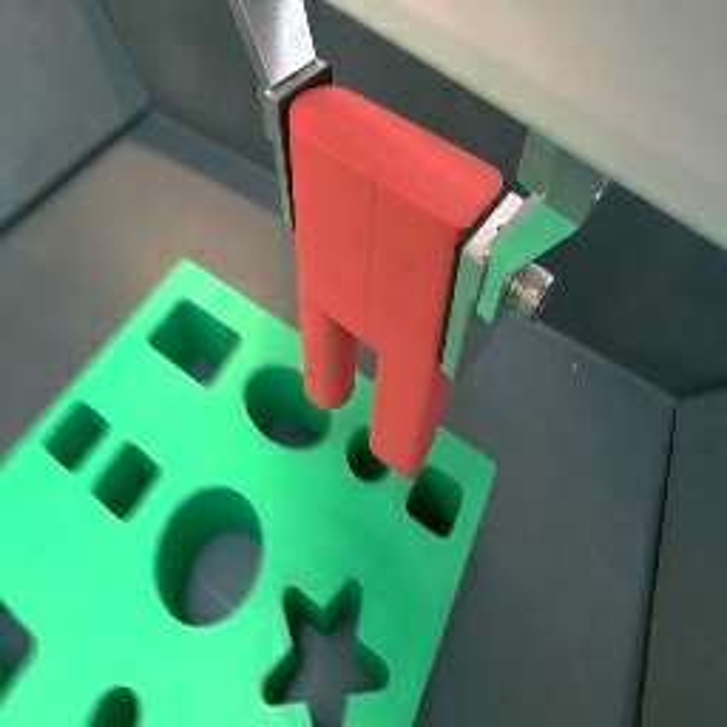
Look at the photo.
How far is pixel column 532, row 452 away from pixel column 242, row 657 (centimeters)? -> Just about 21.1 cm.
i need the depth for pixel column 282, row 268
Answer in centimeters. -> 37.8 cm.
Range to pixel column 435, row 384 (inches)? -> Looks like 5.7 in.
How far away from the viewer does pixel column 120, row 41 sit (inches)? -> It's about 17.5 in away.
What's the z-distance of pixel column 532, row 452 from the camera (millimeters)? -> The depth is 306 mm.
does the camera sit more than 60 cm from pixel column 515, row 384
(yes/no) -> no
